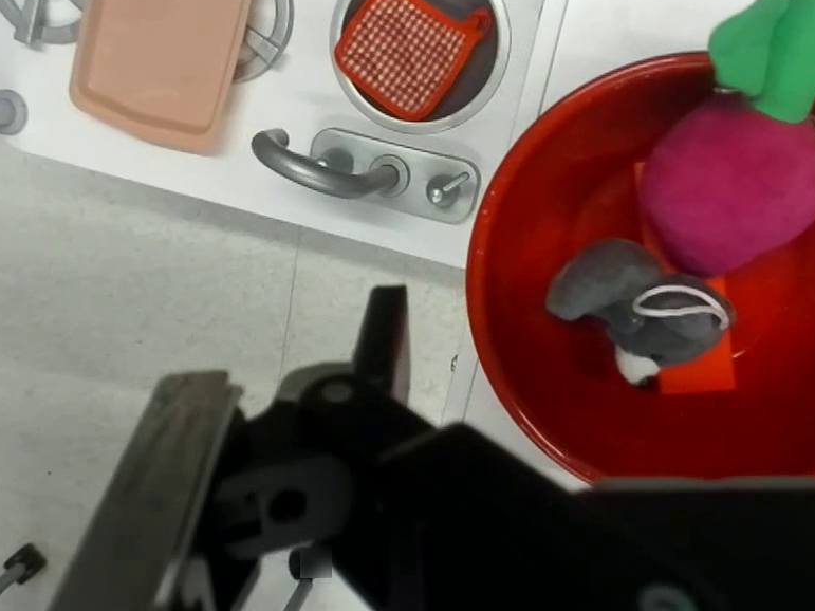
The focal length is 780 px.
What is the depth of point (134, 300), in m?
1.314
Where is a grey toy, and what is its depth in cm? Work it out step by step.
Position in the image: (670, 330)
Edges: (573, 258), (704, 353)
Size in pixels = sqrt((704 - 573)**2 + (353 - 258)**2) = 162 px
Actual size ~ 5.7 cm
Depth = focal length * actual size / size in pixels = 780 * 5.7 / 162 = 27.4 cm
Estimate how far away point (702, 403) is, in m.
0.310
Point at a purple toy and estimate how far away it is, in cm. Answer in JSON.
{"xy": [738, 183], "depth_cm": 24.5}
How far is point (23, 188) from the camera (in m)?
1.299
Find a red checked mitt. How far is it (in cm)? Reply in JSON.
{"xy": [408, 51], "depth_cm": 72.5}
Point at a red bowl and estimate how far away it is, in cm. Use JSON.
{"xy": [791, 426], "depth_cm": 29.1}
